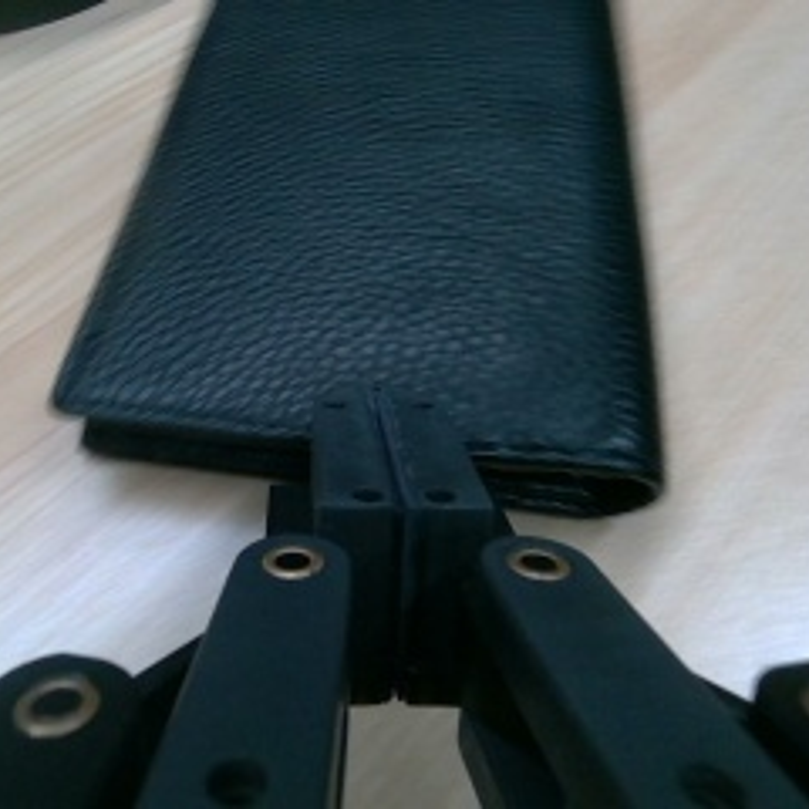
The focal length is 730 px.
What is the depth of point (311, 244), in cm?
12.2
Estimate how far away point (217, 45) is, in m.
0.165
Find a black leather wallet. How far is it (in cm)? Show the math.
Position in the image: (382, 227)
Edge pixels: (112, 257), (638, 257)
Apparent span = 638 − 112 = 526 px
Real span ≈ 8.6 cm
Distance = focal length × real span ÷ apparent span = 730 × 8.6 ÷ 526 = 11.9 cm
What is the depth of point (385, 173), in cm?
13.3
